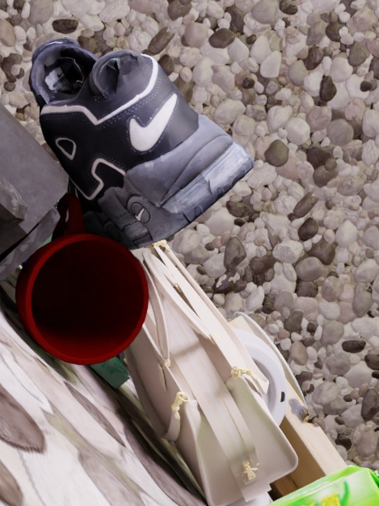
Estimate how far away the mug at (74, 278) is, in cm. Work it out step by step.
Endpoints: (37, 250), (130, 344)
Real span ≈ 9.4 cm
Span in the image = √((130 − 37)² + (344 − 250)²) = 132 px
Focal length ≈ 740 px
Depth = focal length × real span / span in the image = 740 × 9.4 / 132 = 52.7 cm
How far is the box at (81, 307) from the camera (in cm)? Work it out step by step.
Endpoints: (81, 232), (81, 365)
Real span ≈ 12.5 cm
Span in the image = 365 − 232 = 133 px
Depth = focal length × real span / span in the image = 740 × 12.5 / 133 = 69.5 cm
